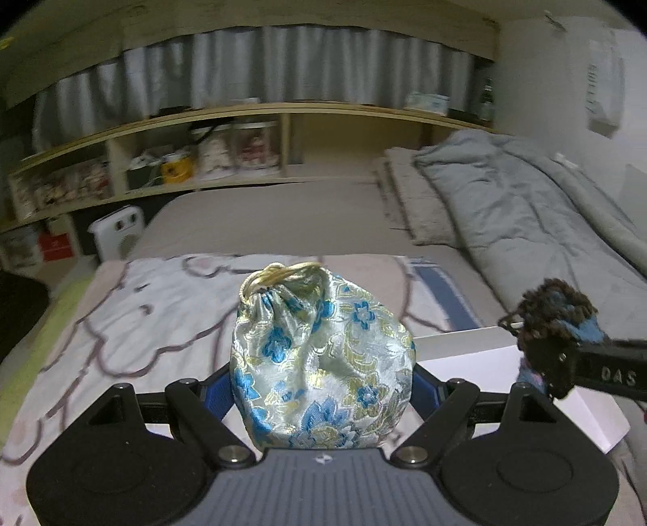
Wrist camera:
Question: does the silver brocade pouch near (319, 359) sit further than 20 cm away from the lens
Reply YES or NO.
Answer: NO

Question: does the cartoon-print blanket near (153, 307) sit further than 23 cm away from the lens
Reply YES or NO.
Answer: YES

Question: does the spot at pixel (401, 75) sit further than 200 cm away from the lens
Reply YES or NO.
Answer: NO

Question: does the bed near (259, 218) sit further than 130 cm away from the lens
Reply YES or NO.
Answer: NO

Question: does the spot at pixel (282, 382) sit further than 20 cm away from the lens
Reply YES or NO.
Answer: NO

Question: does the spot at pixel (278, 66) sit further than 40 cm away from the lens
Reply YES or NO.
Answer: YES

